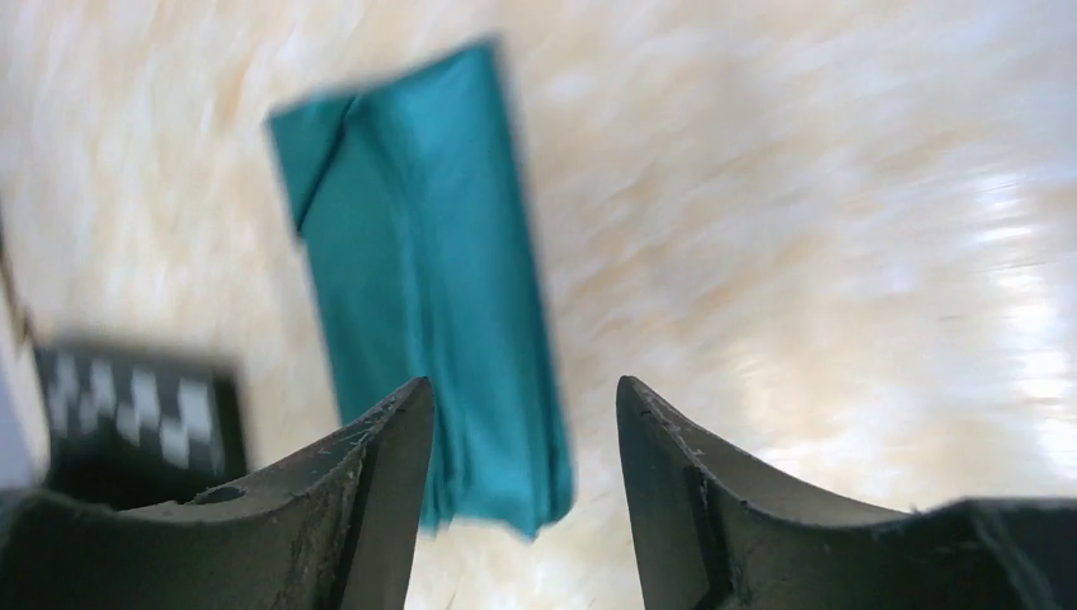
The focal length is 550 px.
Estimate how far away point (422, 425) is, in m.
0.130
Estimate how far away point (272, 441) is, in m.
0.405
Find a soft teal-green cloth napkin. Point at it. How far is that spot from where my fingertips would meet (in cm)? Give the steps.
Where the fingertips would meet: pixel (524, 384), depth ~ 14.9 cm
Soft teal-green cloth napkin: pixel (398, 162), depth ~ 29.6 cm
Forward = object depth - fingertip depth = 29.6 - 14.9 = 14.7 cm
Right of the fingertips ~ -7.2 cm
Down from the fingertips ~ -10.0 cm
Distance = sqrt(forward**2 + right**2 + down**2) = sqrt(14.7**2 + (-7.2)**2 + (-10.0)**2) = 19.2 cm
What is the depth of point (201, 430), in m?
0.413
